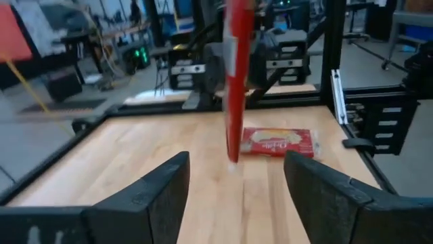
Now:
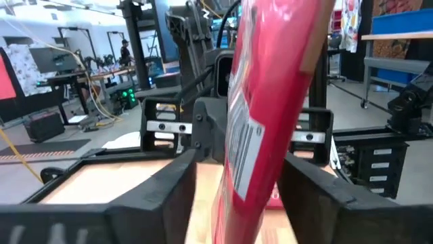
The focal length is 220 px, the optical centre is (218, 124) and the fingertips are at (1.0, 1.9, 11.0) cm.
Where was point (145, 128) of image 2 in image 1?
[169, 73]
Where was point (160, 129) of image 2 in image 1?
[181, 72]
